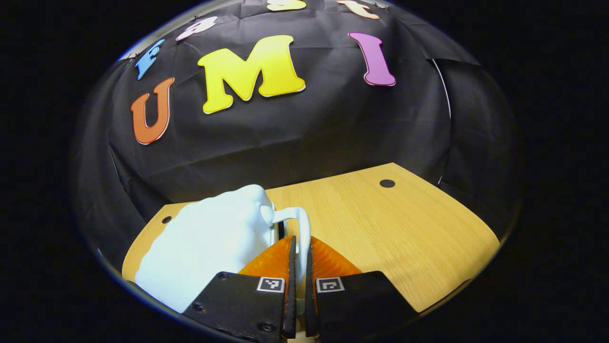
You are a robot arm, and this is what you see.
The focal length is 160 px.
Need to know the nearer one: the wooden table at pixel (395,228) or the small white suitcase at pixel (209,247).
The small white suitcase.
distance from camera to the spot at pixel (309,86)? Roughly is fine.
0.39 m.
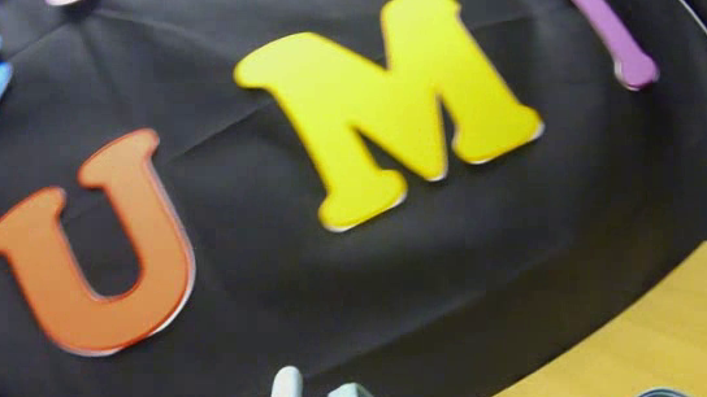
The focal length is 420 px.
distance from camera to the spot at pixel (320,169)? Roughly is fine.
0.55 m.
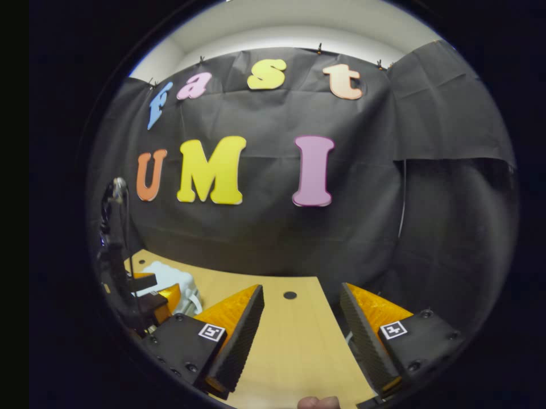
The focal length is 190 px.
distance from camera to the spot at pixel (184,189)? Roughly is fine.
0.79 m.
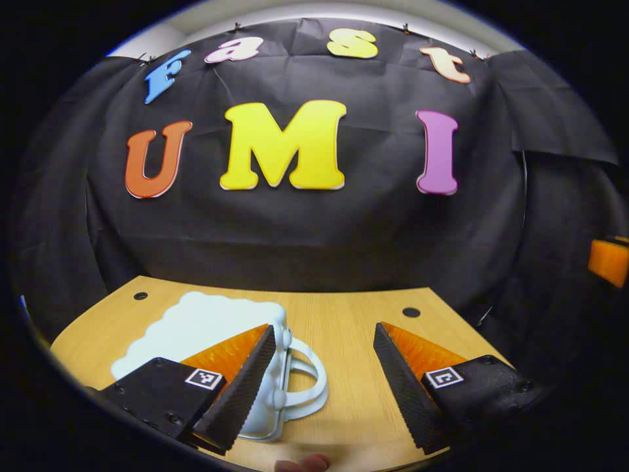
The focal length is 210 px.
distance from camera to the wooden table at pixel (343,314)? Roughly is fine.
0.49 m.
